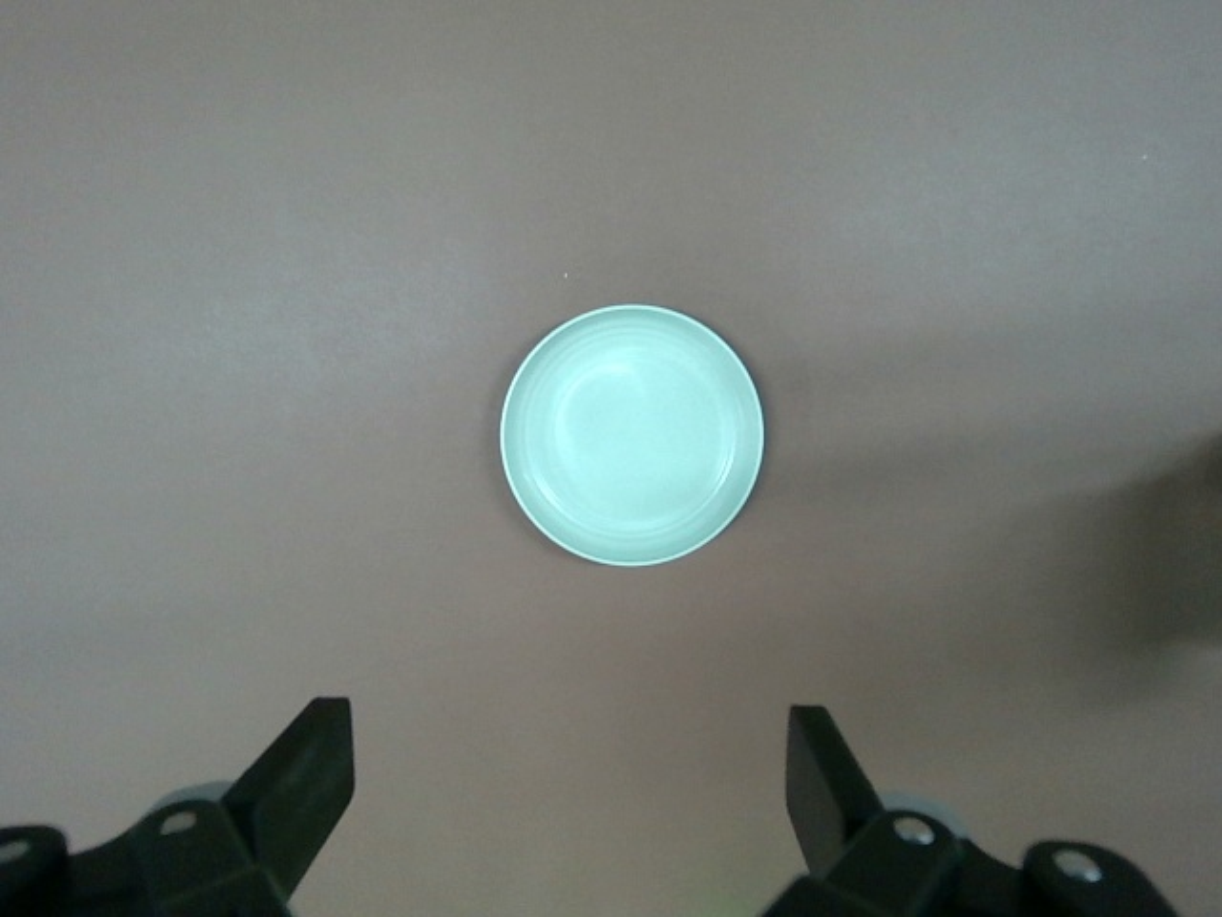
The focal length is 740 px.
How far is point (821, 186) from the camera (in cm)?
51.2
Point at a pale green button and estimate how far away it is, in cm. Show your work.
Pixel: (634, 419)
Edge pixels: (501, 434), (762, 434)
Size in pixels = 762 - 501 = 261 px
Actual size ≈ 18.7 cm
Distance = focal length · actual size / size in pixels = 740 · 18.7 / 261 = 53.0 cm
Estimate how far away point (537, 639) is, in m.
0.571
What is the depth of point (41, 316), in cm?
53.9
